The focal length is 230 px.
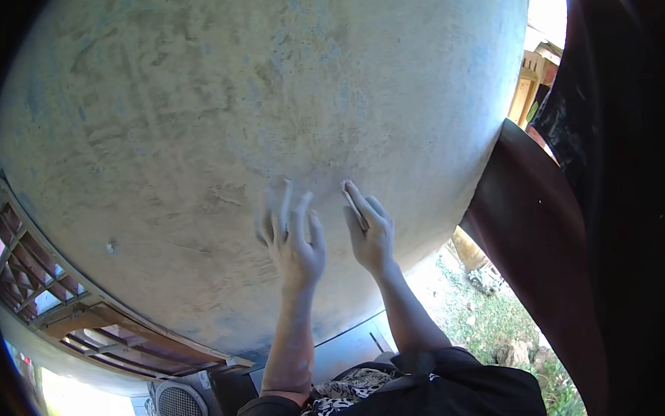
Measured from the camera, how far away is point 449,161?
52.9 cm

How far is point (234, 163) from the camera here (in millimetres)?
275

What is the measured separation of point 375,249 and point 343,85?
254 mm

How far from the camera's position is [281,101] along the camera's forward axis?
251mm

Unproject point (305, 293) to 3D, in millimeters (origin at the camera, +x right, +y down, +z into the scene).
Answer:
(-43, 138, 351)

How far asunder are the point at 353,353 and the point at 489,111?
4.843 ft

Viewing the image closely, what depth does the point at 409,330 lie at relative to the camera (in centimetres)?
35.3

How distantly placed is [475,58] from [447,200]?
0.46 metres

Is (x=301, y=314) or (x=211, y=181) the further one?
(x=301, y=314)

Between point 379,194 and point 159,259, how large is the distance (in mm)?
445

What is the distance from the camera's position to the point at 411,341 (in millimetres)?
347

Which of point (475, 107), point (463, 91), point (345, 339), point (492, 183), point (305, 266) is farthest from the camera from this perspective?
point (345, 339)

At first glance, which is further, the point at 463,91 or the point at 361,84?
the point at 463,91

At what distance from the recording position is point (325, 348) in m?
1.27

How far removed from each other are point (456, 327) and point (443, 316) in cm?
19.8

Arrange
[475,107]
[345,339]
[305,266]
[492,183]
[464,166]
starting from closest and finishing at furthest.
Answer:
[305,266], [475,107], [464,166], [492,183], [345,339]

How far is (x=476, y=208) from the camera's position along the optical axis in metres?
0.82

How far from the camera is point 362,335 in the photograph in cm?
133.7

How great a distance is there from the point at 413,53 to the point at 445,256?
2.63 metres

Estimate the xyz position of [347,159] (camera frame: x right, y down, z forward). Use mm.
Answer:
(25, -79, 368)

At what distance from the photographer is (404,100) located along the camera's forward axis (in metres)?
0.34

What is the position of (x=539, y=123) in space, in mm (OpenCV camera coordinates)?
(630, -259, 448)
